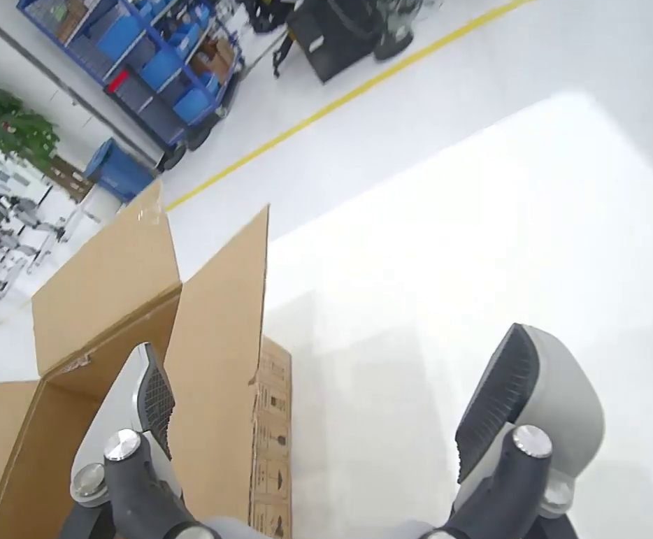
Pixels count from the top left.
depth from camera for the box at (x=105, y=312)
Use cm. 36.7 cm.
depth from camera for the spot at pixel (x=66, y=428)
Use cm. 41.3 cm.
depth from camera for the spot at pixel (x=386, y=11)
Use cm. 228.3 cm.
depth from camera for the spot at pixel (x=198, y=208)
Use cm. 269.0 cm.
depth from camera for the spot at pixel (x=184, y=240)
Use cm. 252.2 cm.
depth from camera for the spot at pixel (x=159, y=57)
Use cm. 315.2 cm.
